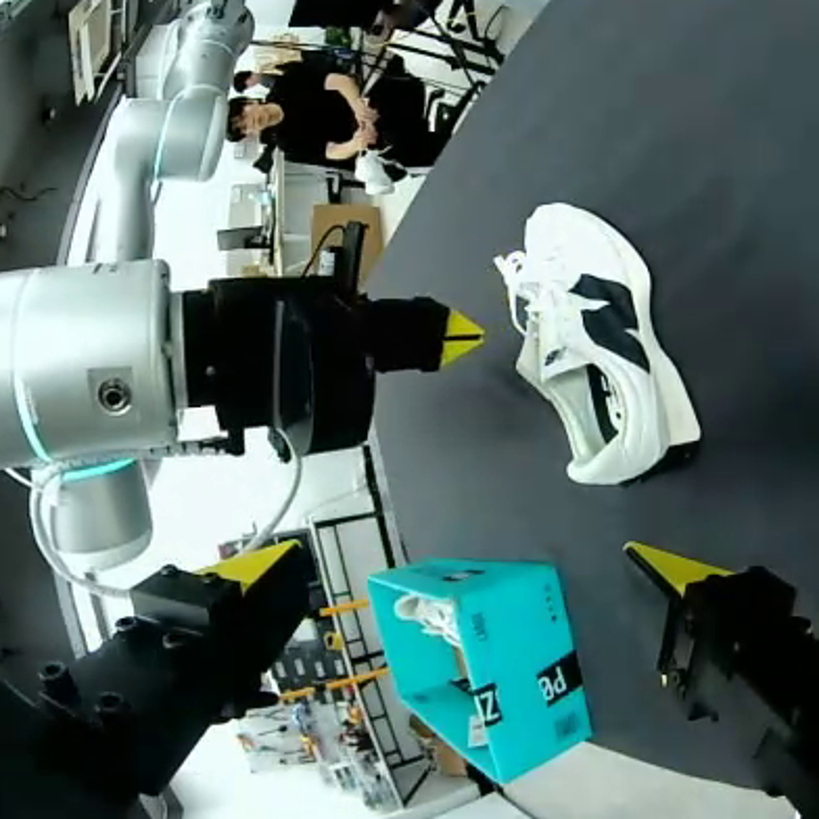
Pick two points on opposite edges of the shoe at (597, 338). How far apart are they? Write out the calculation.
Physical size ≈ 12.8 cm
Edge pixels: (517, 366), (650, 321)
Size in the image = √((650 − 517)² + (366 − 321)²) = 140 px
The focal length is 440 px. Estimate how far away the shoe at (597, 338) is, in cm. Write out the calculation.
Depth = focal length × physical size / size in the image = 440 × 12.8 / 140 = 40.2 cm
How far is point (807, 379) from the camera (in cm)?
25.7
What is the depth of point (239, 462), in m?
2.947
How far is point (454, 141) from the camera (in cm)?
66.2
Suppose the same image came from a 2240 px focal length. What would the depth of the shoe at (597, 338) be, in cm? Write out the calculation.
Depth = focal length × physical size / size in the image = 2240 × 12.8 / 140 = 204.8 cm
